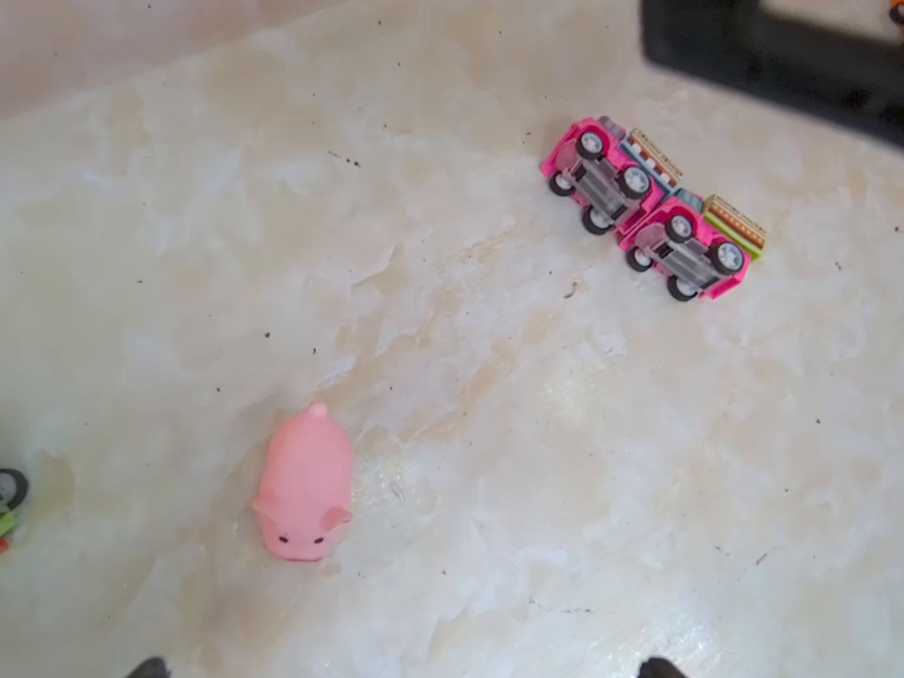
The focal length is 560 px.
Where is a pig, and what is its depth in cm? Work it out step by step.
Position in the image: (305, 487)
Opposite edges: (261, 480), (351, 483)
Apparent size = sqrt((351 - 261)**2 + (483 - 480)**2) = 90 px
Actual size ~ 2.9 cm
Distance from the camera = focal length * actual size / apparent size = 560 * 2.9 / 90 = 18.0 cm
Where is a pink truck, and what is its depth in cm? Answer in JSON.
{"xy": [688, 235], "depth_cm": 22.5}
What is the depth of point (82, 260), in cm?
20.9
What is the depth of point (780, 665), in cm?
21.8
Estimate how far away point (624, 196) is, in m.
0.23
